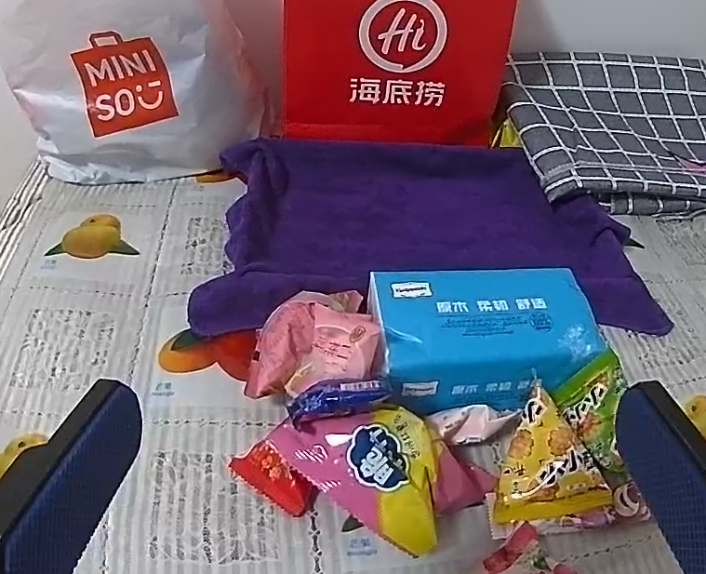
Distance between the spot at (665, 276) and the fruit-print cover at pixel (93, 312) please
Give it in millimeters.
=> Straight line: 524 mm.
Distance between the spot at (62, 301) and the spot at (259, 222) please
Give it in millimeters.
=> Straight line: 184 mm.
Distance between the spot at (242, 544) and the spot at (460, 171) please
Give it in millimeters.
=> Straight line: 432 mm.
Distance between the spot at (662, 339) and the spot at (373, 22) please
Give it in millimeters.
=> Straight line: 393 mm.
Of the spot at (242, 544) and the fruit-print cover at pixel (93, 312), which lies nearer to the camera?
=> It's the spot at (242, 544).
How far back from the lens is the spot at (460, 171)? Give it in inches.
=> It's roughly 23.2 in from the lens.
